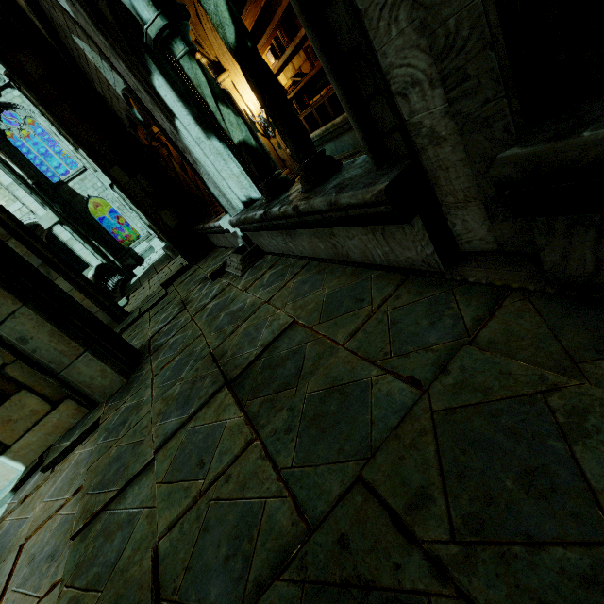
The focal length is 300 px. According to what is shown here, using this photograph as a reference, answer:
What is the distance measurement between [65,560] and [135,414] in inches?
48.8

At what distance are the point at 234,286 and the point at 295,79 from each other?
5.28 meters

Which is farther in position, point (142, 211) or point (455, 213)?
point (142, 211)

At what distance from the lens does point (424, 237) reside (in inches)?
72.8

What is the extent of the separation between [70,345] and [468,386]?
4.52m

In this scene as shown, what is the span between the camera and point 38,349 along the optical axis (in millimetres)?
3744

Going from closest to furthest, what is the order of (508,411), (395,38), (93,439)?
(508,411), (395,38), (93,439)

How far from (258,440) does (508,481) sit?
1.35 meters

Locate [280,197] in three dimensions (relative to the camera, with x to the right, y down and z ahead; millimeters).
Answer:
(-234, -1147, 3322)

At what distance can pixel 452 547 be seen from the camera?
3.12 ft

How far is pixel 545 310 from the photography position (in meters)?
1.38

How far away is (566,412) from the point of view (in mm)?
1037

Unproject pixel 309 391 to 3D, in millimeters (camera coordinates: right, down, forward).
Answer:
(45, 569, 1928)

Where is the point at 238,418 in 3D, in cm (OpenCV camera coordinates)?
(-45, 83, 215)

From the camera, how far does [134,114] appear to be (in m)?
5.26

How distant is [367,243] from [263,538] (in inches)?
77.7

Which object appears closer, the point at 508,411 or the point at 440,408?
the point at 508,411

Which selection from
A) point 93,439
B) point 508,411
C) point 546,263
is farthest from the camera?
point 93,439

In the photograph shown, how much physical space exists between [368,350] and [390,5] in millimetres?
1659

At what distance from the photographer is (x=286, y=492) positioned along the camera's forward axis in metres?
1.52

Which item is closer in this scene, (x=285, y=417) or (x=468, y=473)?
(x=468, y=473)

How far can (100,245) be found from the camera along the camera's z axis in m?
23.1

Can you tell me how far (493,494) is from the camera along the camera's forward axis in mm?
989
